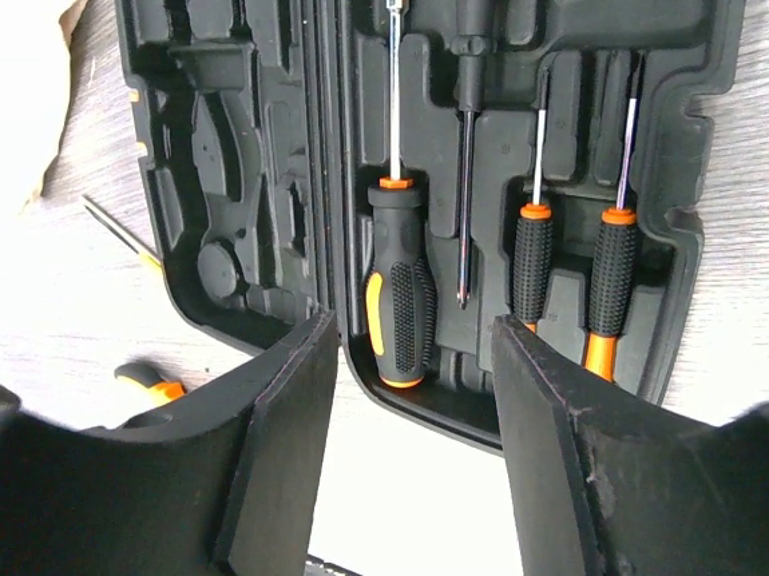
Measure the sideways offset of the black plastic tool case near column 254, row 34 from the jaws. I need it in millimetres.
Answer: 75mm left
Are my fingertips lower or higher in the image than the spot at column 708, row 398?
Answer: higher
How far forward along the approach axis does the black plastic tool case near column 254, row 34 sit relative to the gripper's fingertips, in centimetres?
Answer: 15.5cm
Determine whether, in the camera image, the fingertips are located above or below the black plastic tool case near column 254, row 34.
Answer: below
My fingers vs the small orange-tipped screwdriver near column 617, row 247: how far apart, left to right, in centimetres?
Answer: 6.8cm right
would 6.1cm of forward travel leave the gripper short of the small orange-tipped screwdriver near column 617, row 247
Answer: no
